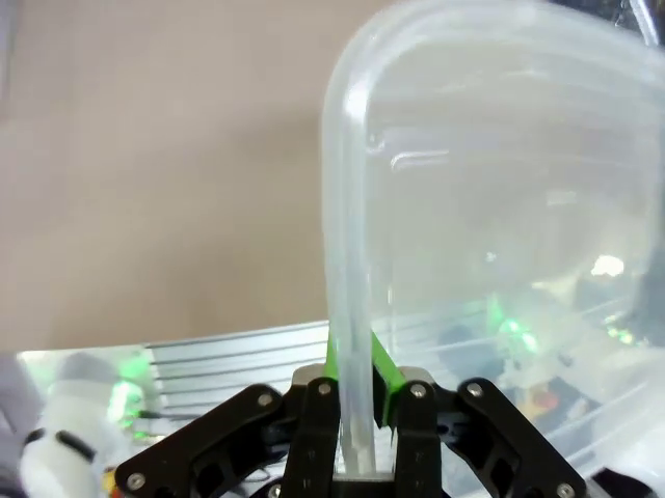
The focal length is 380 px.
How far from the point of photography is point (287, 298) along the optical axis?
40.5 centimetres

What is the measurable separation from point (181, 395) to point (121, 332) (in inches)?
9.55

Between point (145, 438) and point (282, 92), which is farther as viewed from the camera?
point (145, 438)

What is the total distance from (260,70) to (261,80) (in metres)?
0.011

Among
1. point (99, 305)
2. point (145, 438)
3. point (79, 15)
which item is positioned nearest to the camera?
point (79, 15)

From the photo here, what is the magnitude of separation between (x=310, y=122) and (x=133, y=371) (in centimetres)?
46.4

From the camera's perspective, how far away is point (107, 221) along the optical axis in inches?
13.06

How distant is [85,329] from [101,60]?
288 millimetres

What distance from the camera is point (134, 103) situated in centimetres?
30.6

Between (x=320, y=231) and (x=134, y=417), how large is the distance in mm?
414

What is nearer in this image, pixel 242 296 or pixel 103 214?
pixel 103 214

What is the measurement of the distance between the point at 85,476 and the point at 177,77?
458 mm

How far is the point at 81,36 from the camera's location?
26.8 centimetres

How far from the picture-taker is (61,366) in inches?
18.49

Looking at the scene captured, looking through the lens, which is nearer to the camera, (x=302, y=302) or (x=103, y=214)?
(x=103, y=214)

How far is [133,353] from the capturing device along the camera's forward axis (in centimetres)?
51.7

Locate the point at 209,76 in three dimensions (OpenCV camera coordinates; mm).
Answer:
(-117, -169, 318)

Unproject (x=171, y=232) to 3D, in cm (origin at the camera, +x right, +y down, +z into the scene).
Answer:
(-16.0, -2.1, 35.3)

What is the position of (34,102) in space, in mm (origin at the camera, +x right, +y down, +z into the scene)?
(-303, -155, 273)

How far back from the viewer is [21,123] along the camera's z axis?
275mm

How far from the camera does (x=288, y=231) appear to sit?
384 mm

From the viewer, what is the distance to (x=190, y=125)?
0.328m

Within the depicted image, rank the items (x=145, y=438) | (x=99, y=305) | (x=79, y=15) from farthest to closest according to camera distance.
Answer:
(x=145, y=438) → (x=99, y=305) → (x=79, y=15)
